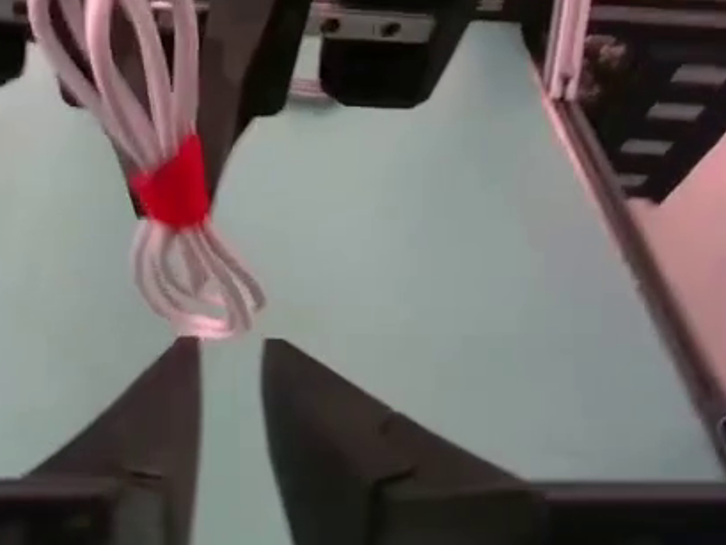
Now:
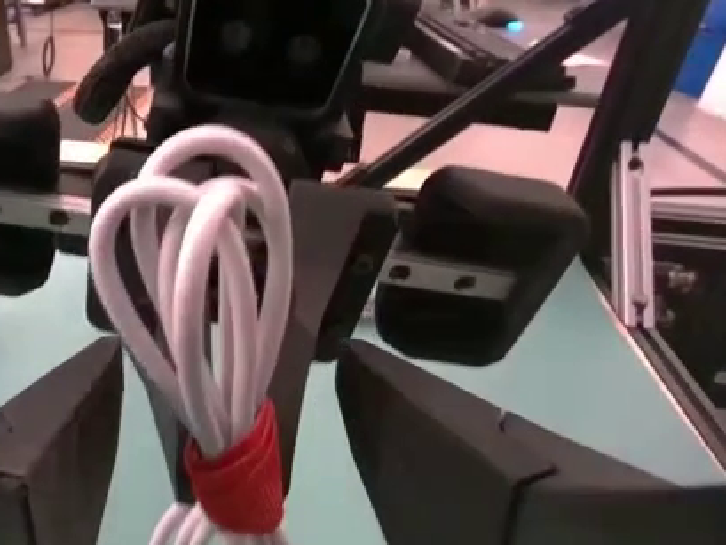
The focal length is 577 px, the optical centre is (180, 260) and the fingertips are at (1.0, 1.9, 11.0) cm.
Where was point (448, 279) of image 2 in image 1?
[374, 27]
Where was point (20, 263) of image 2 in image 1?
out of view
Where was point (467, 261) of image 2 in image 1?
[391, 9]
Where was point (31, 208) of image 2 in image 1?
out of view
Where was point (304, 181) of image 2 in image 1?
out of view
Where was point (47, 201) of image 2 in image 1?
out of view
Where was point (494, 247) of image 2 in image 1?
out of view
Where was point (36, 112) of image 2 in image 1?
out of view
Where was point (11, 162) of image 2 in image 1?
out of view
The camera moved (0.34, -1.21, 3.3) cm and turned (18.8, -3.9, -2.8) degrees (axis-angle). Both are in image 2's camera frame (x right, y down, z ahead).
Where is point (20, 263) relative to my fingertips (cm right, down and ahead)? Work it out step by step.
Same point in image 1: out of view, so can't triangulate
Estimated depth: about 17.1 cm
Right of the camera = (x - centre x) * depth / focal length = (20 - 180) * 17.1 / 577 = -4.7 cm
Down from the camera = (y - centre y) * depth / focal length = (263 - 260) * 17.1 / 577 = 0.1 cm
From the fingertips = (right, down, depth) - fingertips = (-4.7, 0.1, 17.1) - (1.0, 1.9, 11.0) = (-5.7, -1.8, 6.1) cm
Between the fingers? no
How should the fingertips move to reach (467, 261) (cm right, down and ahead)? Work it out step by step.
Same point in image 1: (391, 9)
Lens distortion: small
With the camera's turn undone = (391, 9) rotated by (-18.8, 3.9, 2.8) degrees = (425, 219)
Parallax in x = 425 - 467 = -42 px
Pixels from centre = 425 - 180 = 245 px
Depth = (focal length * move right - pixels from centre * move ahead) / parallax = (577 * 0.34 - 245 * 3.3) / (-42) = (196.18 - 808.5) / (-42) = -612.32 / (-42) = 14.6 cm
Right of the camera = (x - centre x) * depth / focal length = (467 - 180) * 14.6 / 577 = 7.3 cm
Down from the camera = (y - centre y) * depth / focal length = (261 - 260) * 14.6 / 577 = 0.0 cm
From the fingertips = (right, down, depth) - fingertips = (7.3, 0.0, 14.6) - (1.0, 1.9, 11.0) = (6.3, -1.9, 3.6) cm
Between the fingers? no
